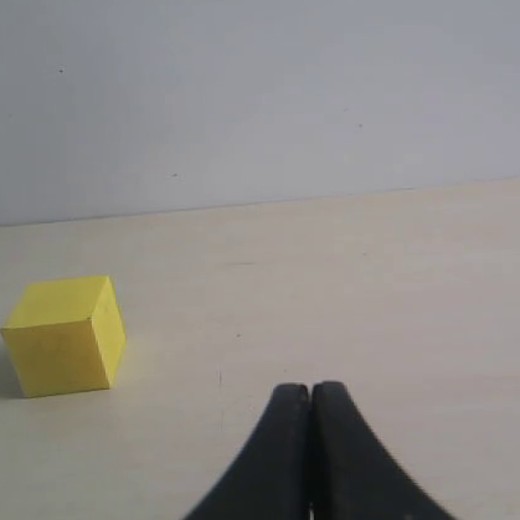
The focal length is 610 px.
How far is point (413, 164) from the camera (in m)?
0.666
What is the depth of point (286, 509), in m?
0.075
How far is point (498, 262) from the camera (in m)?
0.521
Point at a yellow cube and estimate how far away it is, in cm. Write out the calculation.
Location: (65, 334)
Edges: (4, 343), (125, 329)
Apparent size = sqrt((125 - 4)^2 + (343 - 329)^2) = 122 px
Real size: about 8.0 cm
Depth = focal length * real size / apparent size = 610 * 8.0 / 122 = 40.0 cm
